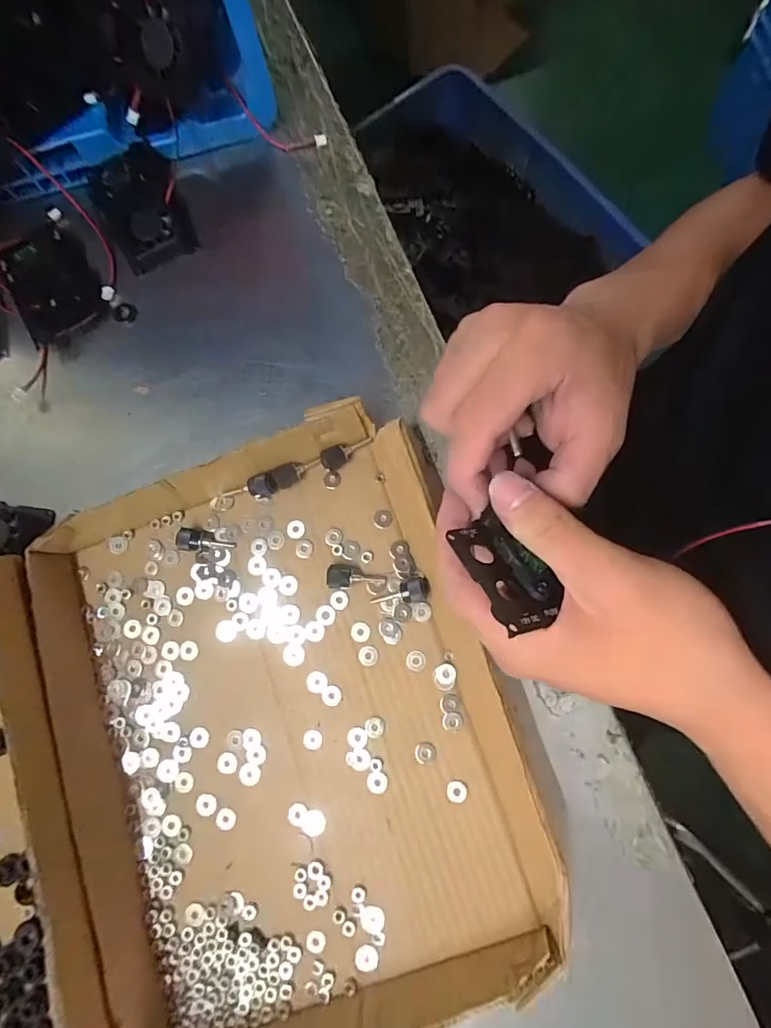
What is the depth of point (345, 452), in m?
0.309
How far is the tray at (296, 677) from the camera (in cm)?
27.8
